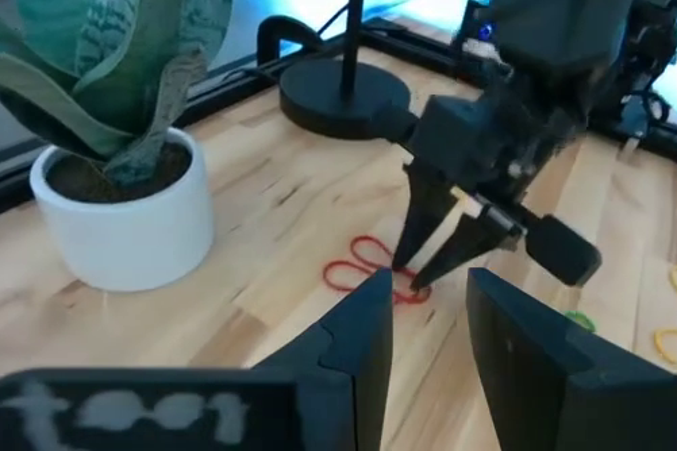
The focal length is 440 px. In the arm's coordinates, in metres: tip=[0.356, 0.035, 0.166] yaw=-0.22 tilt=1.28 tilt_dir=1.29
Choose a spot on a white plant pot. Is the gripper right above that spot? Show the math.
White plant pot: pixel (131, 243)
Where the gripper would land: below the picture
Gap right in the picture ≈ -0.151 m
Gap up in the picture ≈ 0.124 m
Picture right, in the arm's axes = (cos(yaw), sin(yaw)) = (cos(-0.22), sin(-0.22)) = (0.976, -0.218)
Picture up, in the arm's axes = (-sin(yaw), cos(yaw)) = (0.218, 0.976)
Move = gap right * picture right + gap up * picture up = -0.151 * (0.976, -0.218) + 0.124 * (0.218, 0.976) = (-0.120, 0.154) m
New position = tip + move = (0.356, 0.035) + (-0.120, 0.154) = (0.236, 0.189) m
Length of the move = sqrt((-0.120)^2 + 0.154^2) = 0.195 m
Lined up (within 0.02 m)? 0.195 >= 0.02, so no
